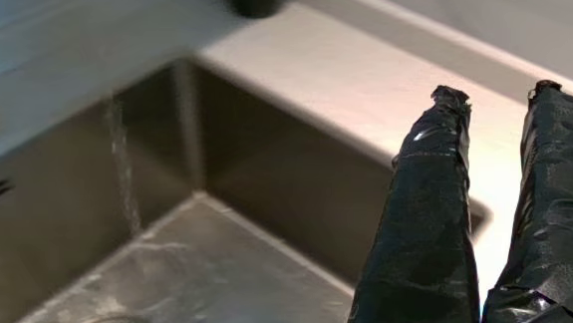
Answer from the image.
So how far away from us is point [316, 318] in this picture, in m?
0.754 metres.

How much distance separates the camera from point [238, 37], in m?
0.772 metres.

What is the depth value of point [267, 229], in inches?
32.8 inches.

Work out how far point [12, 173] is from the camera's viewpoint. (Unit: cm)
66.1 centimetres.

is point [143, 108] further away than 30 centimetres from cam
Yes.

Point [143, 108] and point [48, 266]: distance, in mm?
197 millimetres.

